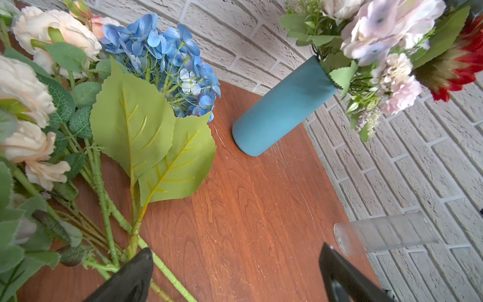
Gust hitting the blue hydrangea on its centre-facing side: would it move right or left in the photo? Left.
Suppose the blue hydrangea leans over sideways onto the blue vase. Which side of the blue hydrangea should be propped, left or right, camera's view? Right.
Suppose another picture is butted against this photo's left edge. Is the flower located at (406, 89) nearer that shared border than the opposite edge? No.
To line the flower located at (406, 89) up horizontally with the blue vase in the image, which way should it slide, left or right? Left.
